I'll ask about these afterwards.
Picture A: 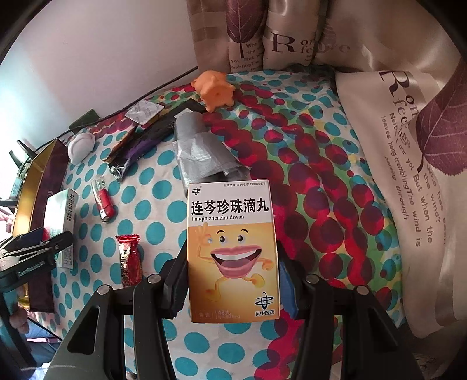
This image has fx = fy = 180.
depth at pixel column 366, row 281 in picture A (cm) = 12.8
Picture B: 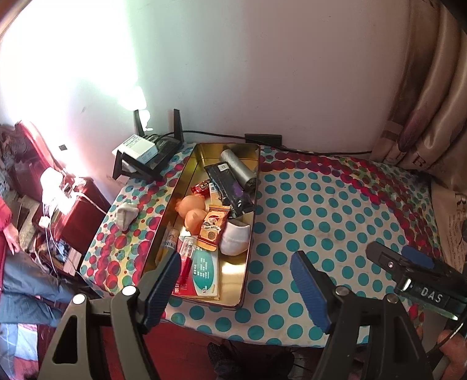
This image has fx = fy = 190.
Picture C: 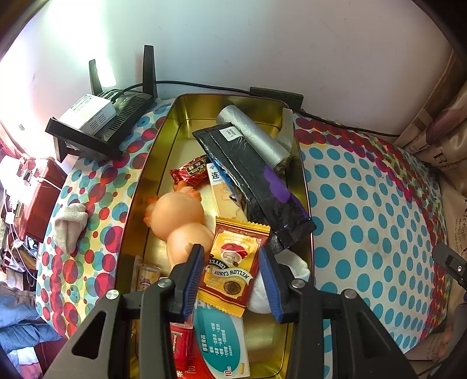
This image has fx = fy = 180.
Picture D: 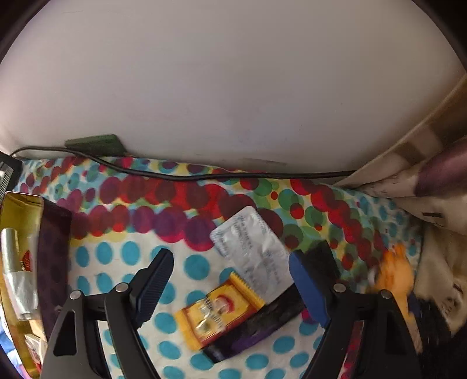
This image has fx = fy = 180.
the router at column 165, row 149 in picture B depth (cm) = 48.4
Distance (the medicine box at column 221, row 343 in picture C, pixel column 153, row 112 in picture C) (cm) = 34.0
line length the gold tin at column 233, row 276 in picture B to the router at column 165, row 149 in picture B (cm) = 36.7
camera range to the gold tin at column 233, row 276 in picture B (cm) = 28.2
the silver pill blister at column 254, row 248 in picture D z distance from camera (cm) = 14.6
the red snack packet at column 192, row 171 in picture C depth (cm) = 18.6
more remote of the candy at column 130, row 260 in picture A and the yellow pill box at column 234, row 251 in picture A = candy
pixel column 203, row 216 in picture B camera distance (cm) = 32.1
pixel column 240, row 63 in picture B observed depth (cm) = 36.1
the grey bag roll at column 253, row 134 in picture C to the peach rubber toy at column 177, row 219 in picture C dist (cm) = 11.8
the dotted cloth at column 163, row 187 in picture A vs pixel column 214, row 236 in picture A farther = dotted cloth at column 163, row 187 in picture A
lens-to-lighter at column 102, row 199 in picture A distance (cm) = 19.0
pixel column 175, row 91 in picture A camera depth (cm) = 28.2
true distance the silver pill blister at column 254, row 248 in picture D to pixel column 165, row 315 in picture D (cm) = 9.9
